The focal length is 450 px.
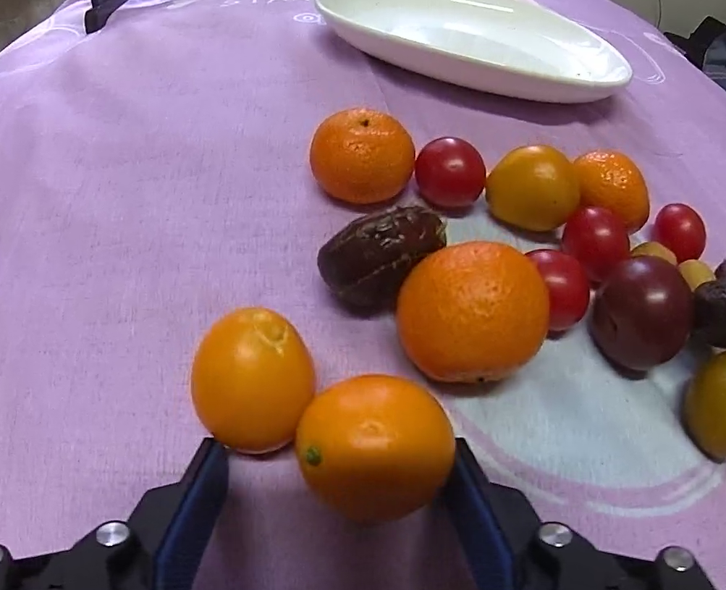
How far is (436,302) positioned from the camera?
0.12m

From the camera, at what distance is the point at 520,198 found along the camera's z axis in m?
0.17

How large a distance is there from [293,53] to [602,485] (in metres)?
0.31

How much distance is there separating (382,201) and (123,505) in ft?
0.50

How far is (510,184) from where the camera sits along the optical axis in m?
0.17

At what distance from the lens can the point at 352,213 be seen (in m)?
0.18

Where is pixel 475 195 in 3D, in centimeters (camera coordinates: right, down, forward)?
(4.7, -4.2, 18.0)

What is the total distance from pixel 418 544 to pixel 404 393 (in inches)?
1.77

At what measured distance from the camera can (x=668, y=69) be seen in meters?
0.38

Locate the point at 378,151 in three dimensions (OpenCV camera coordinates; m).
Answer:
(0.006, -0.056, 0.168)

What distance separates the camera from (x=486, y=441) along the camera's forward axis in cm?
12.6

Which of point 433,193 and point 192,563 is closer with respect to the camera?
point 192,563

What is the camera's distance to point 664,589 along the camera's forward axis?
5.1 cm

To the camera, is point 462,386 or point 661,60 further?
point 661,60

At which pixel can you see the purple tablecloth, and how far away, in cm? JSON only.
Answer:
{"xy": [64, 208], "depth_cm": 17.6}

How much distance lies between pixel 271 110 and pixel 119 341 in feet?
0.51

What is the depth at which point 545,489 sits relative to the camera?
117mm

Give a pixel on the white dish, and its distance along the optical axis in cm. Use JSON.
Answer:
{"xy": [474, 38], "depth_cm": 32.5}

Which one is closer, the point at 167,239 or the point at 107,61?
the point at 167,239
